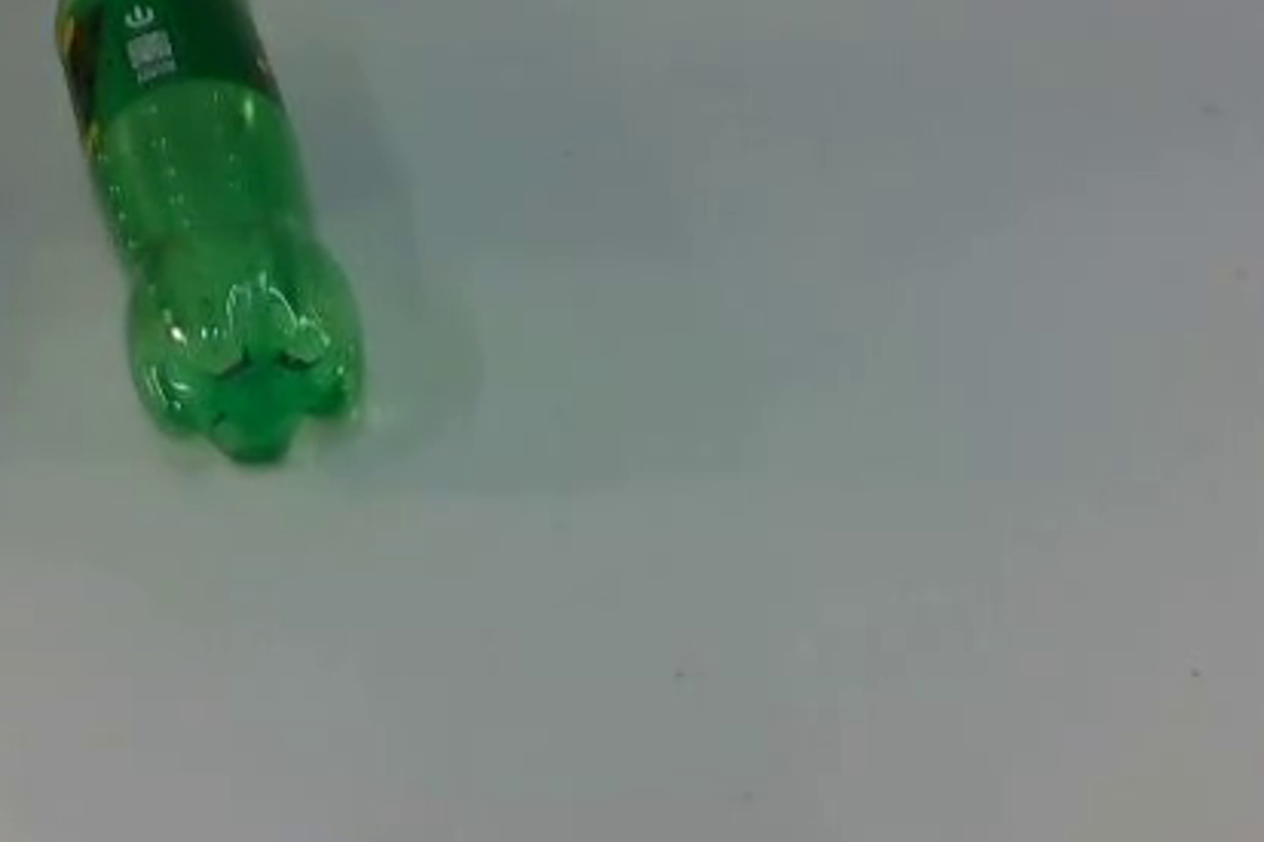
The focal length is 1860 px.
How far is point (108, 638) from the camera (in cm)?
46.9
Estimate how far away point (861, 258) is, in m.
0.553
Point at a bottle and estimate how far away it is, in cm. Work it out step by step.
Location: (246, 347)
Edges: (96, 182), (293, 137)
Size in pixels = sqrt((293 - 96)^2 + (182 - 137)^2) = 202 px
Physical size: about 5.6 cm
Distance from the camera = focal length * physical size / size in pixels = 1860 * 5.6 / 202 = 51.6 cm
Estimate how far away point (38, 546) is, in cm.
48.8
